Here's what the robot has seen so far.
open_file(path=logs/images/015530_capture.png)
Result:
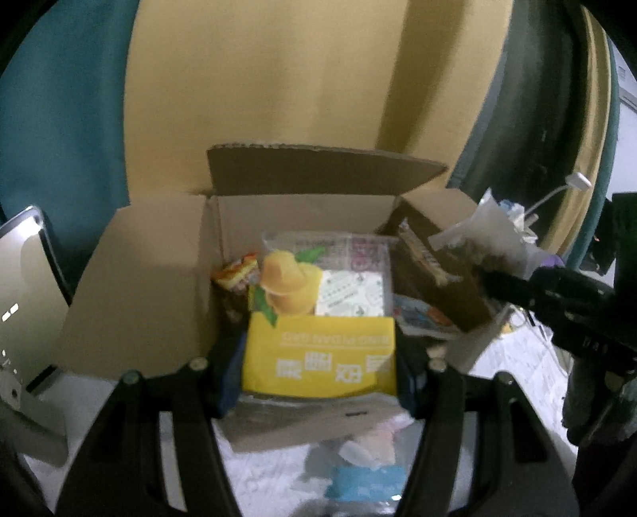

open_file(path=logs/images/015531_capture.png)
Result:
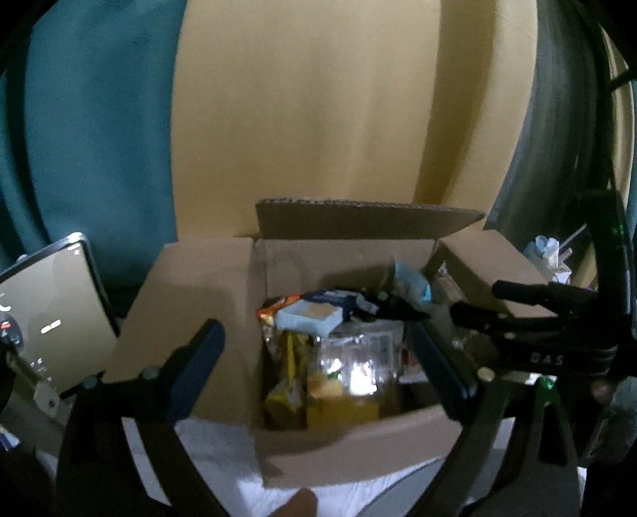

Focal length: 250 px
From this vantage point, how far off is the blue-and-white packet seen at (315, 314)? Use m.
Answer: Roughly 0.231 metres.
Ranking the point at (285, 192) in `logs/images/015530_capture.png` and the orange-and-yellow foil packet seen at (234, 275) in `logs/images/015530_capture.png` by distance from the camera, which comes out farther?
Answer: The point at (285, 192) in `logs/images/015530_capture.png`.
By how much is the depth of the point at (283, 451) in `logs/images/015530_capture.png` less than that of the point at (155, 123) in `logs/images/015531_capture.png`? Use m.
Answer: 0.036 metres.
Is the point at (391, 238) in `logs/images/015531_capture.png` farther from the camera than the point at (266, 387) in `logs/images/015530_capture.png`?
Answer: Yes.
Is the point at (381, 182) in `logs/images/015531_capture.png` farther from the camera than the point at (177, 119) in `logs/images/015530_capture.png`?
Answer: Yes.
